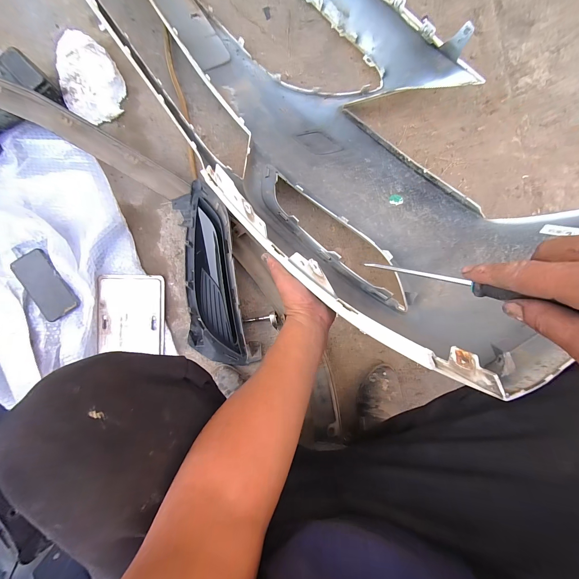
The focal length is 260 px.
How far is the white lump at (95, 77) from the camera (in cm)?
61.0
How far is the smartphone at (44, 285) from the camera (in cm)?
59.7
